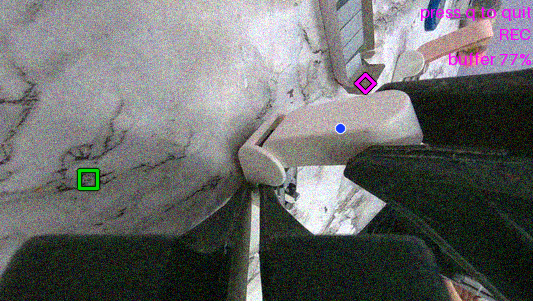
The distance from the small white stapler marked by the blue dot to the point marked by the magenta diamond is 127 mm.
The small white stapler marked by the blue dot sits 89 mm from the camera.
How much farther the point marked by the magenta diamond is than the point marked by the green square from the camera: 106 mm.
